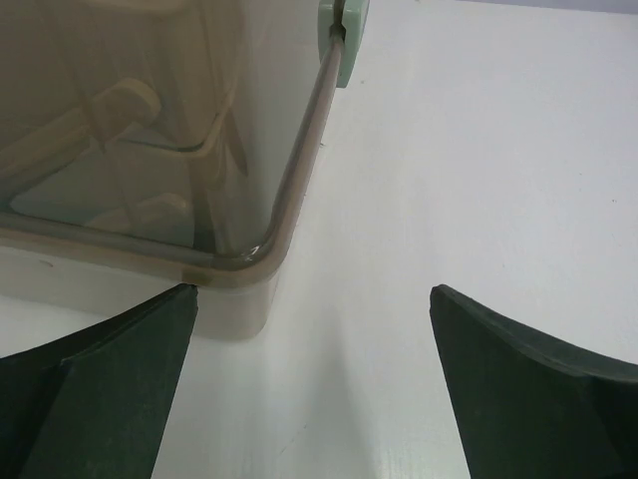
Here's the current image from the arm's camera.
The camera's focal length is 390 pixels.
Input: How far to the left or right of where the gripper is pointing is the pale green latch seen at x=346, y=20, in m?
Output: Right by 0.019 m.
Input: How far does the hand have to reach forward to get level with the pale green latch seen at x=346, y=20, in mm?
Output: Approx. 166 mm.
